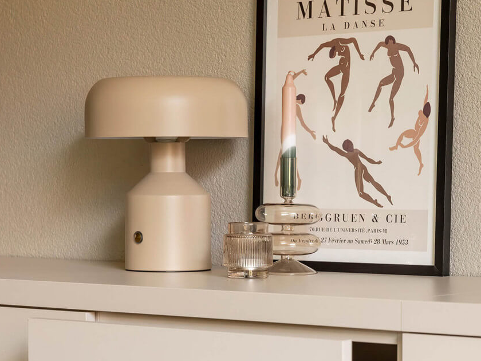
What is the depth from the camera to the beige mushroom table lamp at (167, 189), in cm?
111.1
